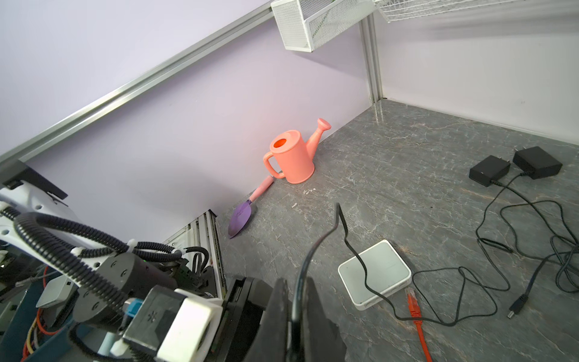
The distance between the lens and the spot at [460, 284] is 30.4 cm.
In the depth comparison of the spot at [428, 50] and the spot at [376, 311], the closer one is the spot at [376, 311].
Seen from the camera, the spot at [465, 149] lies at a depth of 45.5 cm.
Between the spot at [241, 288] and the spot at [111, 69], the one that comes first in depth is the spot at [241, 288].
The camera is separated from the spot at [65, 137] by 44.0 cm.
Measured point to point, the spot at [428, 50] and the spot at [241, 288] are 67.3 cm apart.
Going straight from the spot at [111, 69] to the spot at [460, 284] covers 75.6 cm.
